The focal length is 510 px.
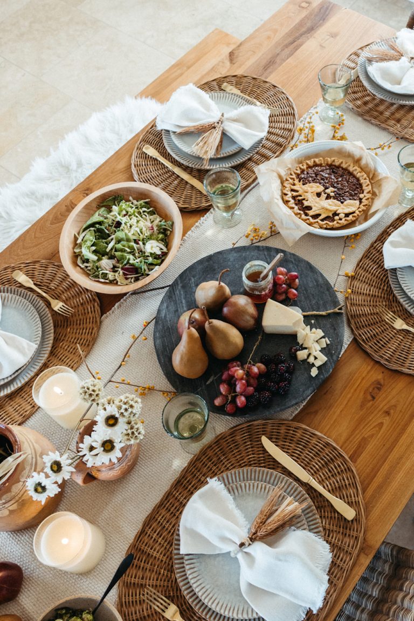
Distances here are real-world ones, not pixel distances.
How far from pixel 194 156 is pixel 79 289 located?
528 millimetres

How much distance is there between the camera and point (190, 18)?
3.40m

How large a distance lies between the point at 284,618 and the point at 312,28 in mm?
1784

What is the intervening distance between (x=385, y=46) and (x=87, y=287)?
4.07ft

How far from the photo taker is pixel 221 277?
1273 millimetres

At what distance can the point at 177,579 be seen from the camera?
96 cm

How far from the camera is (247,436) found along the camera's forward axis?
3.61 feet

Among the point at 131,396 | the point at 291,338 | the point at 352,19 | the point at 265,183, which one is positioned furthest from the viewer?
the point at 352,19

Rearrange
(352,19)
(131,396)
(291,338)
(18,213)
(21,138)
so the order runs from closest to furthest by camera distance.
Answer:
(131,396)
(291,338)
(352,19)
(18,213)
(21,138)

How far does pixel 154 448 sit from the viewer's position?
1142 millimetres

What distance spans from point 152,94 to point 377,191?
88cm

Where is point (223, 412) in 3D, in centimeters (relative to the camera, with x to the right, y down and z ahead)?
(4, 22, 110)

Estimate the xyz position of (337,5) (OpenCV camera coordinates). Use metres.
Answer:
(0.47, -1.11, 1.85)

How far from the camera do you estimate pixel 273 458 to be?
1.07 metres

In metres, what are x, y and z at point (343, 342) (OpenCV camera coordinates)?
(0.32, 0.08, 1.20)

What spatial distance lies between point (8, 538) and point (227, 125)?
3.99 feet

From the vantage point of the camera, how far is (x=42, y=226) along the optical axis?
1.53 metres

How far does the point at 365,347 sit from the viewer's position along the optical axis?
1179 mm

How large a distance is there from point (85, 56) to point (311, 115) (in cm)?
231

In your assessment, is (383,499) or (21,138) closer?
(383,499)

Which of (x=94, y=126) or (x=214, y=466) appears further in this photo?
(x=94, y=126)

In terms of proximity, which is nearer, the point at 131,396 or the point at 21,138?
the point at 131,396

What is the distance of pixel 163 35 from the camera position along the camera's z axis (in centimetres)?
336
